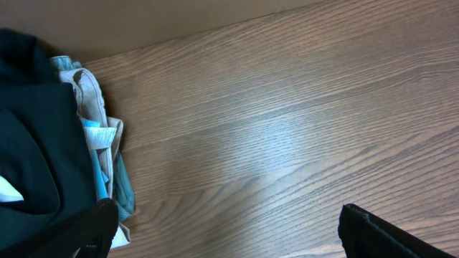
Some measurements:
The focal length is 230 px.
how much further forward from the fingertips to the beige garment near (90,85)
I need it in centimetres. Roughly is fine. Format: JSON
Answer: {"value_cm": 24}
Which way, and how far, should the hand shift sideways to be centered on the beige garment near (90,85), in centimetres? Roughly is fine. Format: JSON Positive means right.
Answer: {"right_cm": -19}
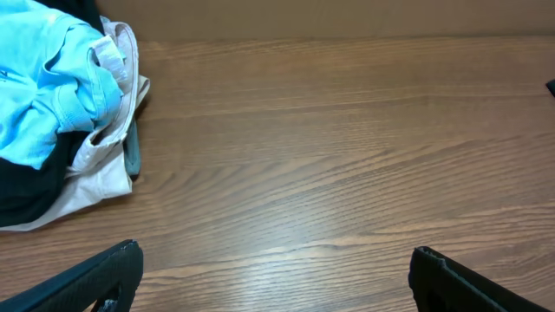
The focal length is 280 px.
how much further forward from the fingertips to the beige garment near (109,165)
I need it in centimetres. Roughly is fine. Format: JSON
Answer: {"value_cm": 20}
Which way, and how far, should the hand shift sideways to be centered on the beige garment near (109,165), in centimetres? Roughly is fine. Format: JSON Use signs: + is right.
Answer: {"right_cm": -19}
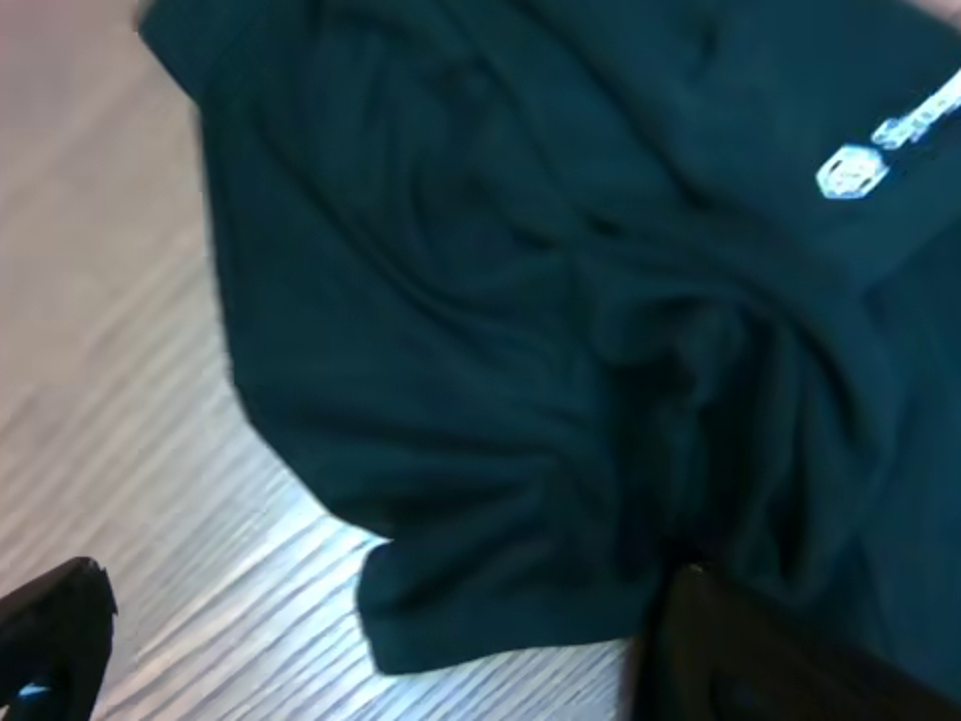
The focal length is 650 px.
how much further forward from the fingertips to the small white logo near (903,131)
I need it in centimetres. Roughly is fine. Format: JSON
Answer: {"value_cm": 16}
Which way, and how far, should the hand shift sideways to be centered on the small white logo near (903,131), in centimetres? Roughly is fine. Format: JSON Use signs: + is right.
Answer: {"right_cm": 18}
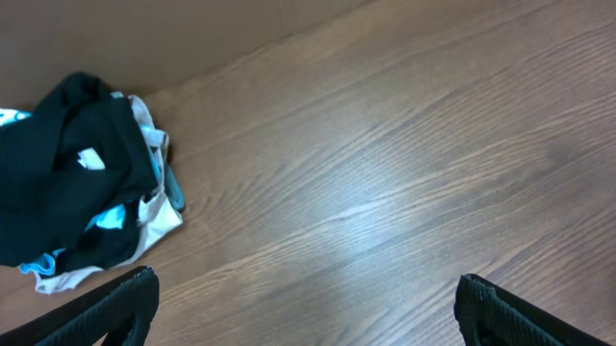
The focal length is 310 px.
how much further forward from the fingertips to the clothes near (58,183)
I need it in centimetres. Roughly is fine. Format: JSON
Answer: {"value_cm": 28}
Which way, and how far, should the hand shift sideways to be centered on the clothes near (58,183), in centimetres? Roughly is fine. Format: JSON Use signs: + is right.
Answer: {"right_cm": -32}
